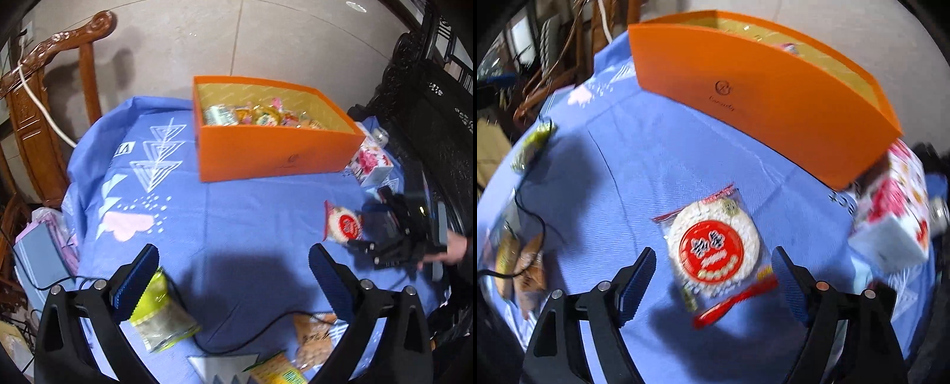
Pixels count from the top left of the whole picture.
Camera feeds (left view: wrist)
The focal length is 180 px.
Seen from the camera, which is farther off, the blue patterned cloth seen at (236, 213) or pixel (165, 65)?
Probably pixel (165, 65).
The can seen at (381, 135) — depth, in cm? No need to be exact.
The depth is 43 centimeters.
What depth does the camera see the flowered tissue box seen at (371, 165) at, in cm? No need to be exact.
Depth: 33 centimeters.
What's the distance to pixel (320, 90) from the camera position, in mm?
I'd estimate 478 millimeters.
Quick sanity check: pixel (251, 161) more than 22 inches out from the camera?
no
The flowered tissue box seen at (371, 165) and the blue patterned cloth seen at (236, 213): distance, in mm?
Just about 321 millimeters.
